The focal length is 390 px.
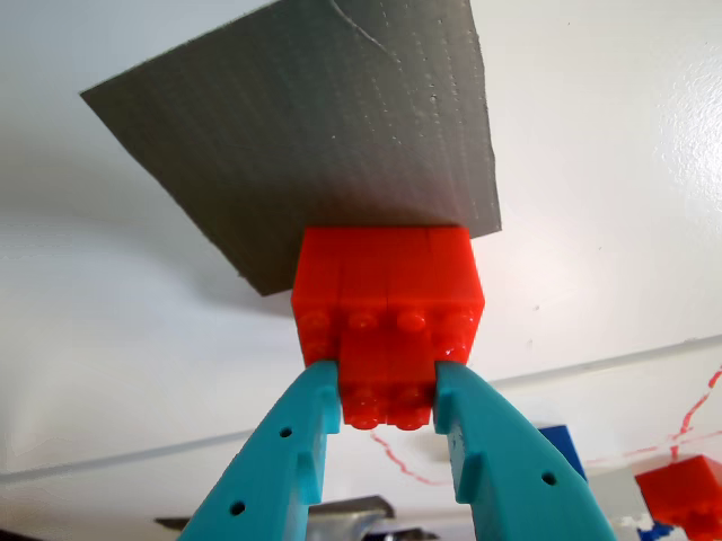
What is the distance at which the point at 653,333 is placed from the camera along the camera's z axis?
0.332ft

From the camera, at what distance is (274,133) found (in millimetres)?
62

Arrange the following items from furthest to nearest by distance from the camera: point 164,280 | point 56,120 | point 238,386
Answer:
1. point 238,386
2. point 164,280
3. point 56,120

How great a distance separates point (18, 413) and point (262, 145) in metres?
0.136

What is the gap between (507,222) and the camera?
75mm

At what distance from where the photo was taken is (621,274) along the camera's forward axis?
8.6cm

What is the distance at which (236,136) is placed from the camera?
0.062 meters

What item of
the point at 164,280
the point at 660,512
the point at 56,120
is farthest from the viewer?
the point at 660,512

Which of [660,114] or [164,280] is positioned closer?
[660,114]

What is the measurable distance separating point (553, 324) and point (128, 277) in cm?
9.9

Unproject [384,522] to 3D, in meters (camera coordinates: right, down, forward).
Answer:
(0.015, 0.150, 0.234)

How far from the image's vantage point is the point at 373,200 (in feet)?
0.233

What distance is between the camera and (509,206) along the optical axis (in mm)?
73

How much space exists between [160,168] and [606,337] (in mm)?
109

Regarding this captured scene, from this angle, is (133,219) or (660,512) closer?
(133,219)

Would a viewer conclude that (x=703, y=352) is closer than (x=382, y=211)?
No

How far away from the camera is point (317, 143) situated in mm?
63

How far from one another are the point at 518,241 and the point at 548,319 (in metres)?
0.029

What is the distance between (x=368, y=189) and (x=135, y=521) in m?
0.255

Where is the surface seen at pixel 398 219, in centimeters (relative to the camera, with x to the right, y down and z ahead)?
(0.8, -0.9, 7.4)

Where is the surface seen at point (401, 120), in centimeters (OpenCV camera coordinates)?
(0.6, -2.3, 6.1)

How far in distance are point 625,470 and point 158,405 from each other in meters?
0.193

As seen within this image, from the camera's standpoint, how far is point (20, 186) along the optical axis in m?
0.069
